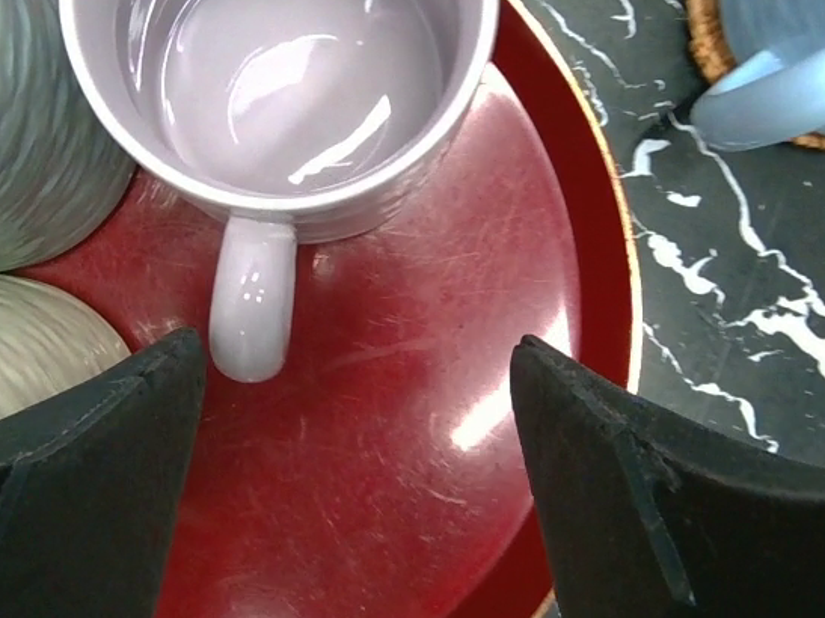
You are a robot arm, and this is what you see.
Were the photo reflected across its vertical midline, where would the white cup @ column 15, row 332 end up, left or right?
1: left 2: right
2
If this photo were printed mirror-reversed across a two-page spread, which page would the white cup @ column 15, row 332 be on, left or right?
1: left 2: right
2
